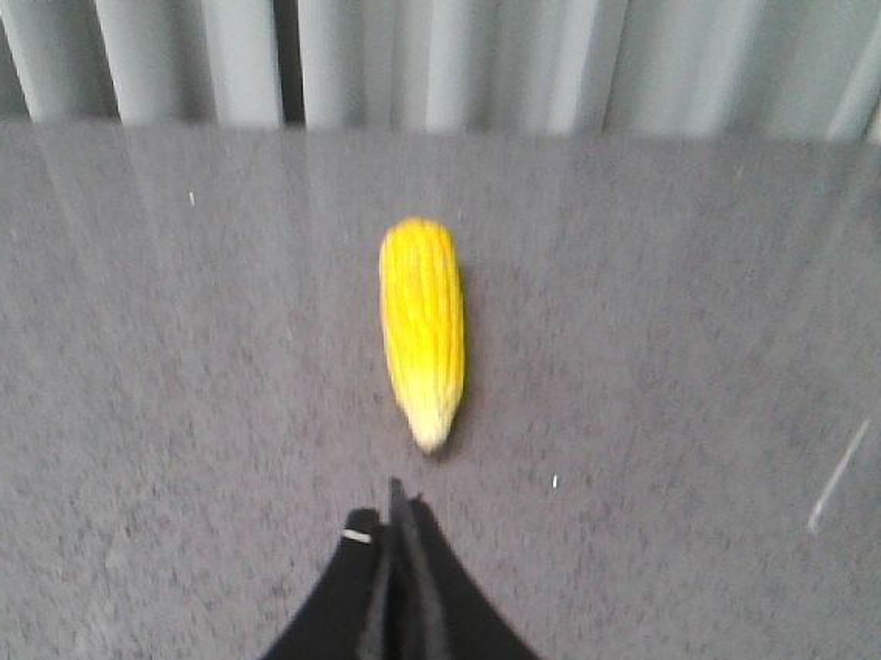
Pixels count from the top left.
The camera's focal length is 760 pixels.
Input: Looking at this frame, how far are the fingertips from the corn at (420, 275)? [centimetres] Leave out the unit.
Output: 35.3
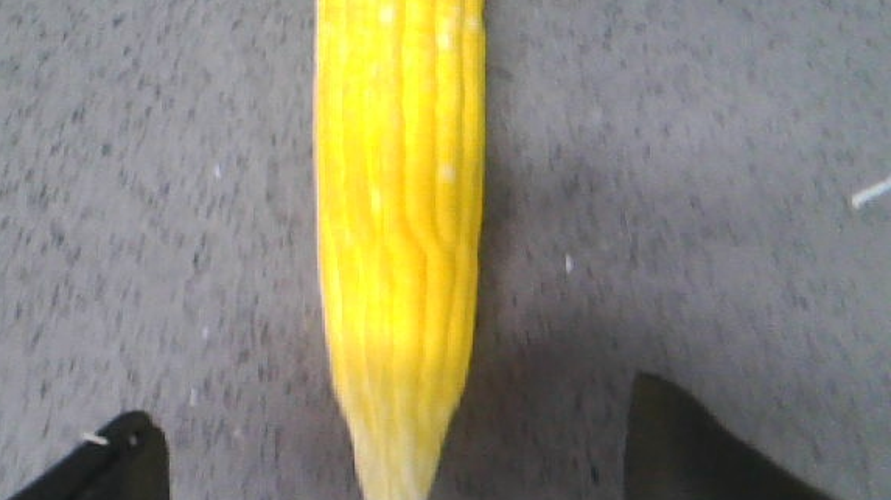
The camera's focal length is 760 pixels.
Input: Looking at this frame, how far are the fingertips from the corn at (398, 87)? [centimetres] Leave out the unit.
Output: 11.5
